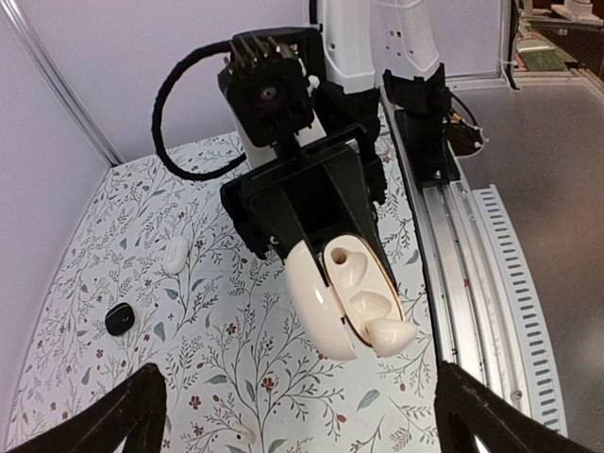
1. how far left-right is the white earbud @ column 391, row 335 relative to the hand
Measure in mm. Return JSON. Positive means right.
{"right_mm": 33}
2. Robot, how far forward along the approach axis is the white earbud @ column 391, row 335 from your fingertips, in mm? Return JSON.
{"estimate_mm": 19}
